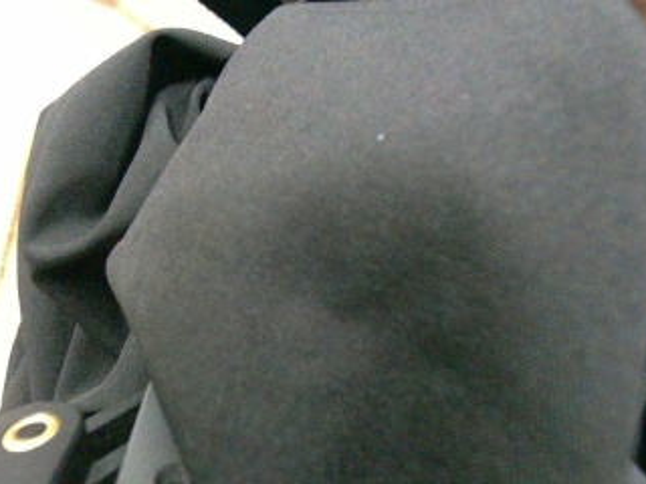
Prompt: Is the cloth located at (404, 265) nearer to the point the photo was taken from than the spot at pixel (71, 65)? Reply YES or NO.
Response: YES

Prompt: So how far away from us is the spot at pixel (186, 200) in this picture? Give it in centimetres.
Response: Close to 7.1 cm.

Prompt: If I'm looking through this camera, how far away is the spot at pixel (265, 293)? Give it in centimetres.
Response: Roughly 6.5 cm.

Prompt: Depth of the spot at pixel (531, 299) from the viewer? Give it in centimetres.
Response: I'd estimate 5.7 cm.

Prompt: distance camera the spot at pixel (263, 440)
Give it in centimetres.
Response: 6.2 cm or so.

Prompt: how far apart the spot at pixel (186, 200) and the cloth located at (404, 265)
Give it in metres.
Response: Roughly 0.037 m.

